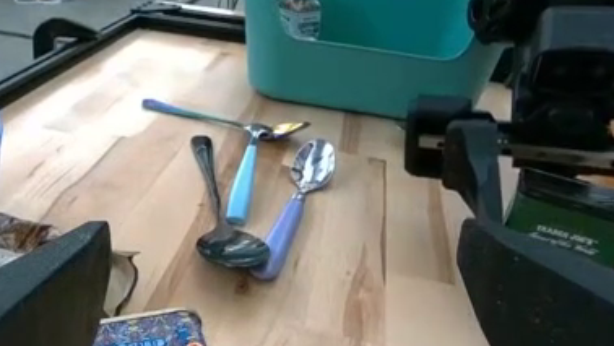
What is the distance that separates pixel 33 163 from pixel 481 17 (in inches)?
15.00

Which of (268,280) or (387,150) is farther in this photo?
(387,150)

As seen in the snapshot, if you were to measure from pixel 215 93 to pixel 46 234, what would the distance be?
0.288 m

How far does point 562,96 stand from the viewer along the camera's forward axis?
0.327 meters

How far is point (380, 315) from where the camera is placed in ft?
1.015

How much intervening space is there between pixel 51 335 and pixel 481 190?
0.278m

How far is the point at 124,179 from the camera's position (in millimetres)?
390

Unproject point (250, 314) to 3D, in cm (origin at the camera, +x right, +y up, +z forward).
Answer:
(-3.2, -7.8, 29.3)

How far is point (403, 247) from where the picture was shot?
369 millimetres

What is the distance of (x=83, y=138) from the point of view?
0.437 meters

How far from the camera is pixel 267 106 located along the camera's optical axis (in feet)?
1.798

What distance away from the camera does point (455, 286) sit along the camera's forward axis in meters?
0.342

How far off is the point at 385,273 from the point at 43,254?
0.279m

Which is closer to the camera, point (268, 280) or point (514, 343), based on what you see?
point (514, 343)

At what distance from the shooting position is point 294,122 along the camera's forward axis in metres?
0.518

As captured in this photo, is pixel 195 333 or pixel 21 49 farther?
pixel 21 49

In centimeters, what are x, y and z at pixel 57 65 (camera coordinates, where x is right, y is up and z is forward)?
(-27.9, 12.0, 55.5)

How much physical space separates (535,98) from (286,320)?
0.658ft

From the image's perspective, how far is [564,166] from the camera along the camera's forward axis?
1.166 feet

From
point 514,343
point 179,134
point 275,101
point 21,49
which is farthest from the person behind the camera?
point 21,49

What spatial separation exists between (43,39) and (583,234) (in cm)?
59.8

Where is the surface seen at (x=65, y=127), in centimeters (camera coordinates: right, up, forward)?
(-21.8, 4.1, 45.1)

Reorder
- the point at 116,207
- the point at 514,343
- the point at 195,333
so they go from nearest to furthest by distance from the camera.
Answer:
the point at 514,343
the point at 195,333
the point at 116,207
